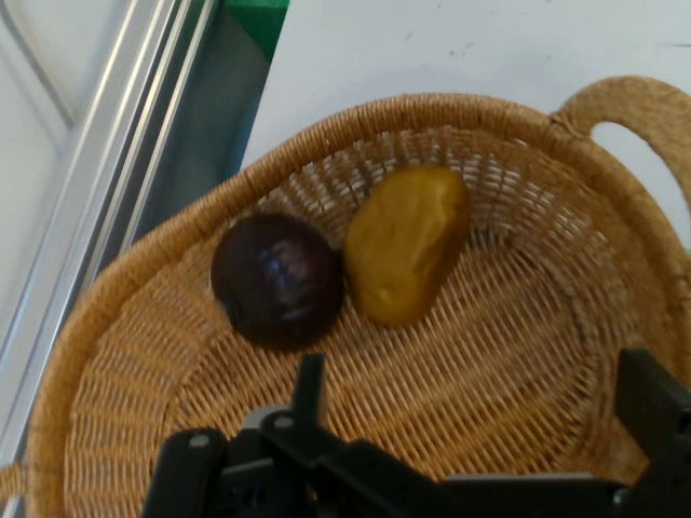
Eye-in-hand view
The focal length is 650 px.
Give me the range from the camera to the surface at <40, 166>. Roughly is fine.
56cm
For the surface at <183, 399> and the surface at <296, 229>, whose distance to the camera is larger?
the surface at <183, 399>
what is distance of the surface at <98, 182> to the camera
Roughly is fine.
56cm
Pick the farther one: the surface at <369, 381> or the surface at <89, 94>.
the surface at <89, 94>
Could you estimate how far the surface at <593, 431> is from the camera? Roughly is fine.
34cm
